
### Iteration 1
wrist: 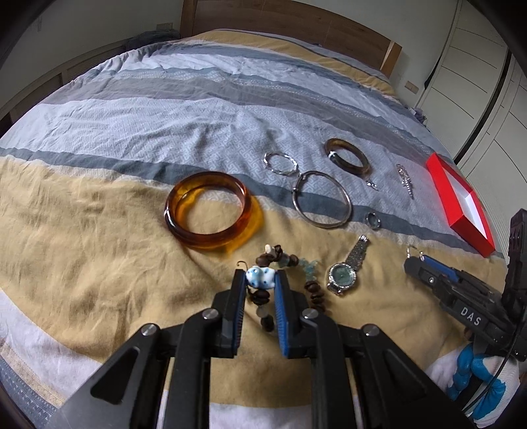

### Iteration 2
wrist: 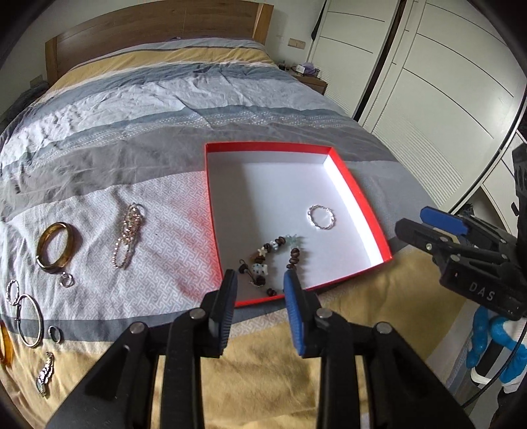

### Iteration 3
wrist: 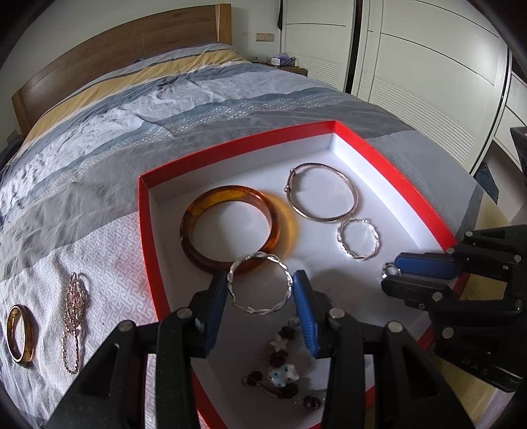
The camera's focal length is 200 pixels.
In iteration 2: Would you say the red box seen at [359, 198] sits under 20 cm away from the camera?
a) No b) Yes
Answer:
a
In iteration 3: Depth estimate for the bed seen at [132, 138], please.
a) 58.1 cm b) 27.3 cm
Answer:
b
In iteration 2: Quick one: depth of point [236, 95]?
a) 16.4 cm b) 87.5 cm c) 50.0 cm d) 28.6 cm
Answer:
c
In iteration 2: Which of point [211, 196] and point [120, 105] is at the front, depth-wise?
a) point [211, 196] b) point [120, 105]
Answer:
a
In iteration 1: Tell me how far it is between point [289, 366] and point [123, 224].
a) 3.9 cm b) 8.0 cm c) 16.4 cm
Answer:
c
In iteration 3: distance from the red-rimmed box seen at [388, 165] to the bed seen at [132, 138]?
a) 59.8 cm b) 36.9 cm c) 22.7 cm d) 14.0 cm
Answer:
b
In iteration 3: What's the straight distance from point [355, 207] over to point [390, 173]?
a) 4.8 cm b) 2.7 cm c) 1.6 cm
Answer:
a
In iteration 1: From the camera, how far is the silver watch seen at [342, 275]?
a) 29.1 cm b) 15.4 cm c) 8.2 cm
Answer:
b
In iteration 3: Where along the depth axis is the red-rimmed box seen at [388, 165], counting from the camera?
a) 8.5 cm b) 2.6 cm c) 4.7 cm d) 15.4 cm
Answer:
d
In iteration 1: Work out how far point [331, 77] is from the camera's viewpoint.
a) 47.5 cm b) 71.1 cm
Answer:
b
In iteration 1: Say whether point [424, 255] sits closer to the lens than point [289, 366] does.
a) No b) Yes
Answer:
a
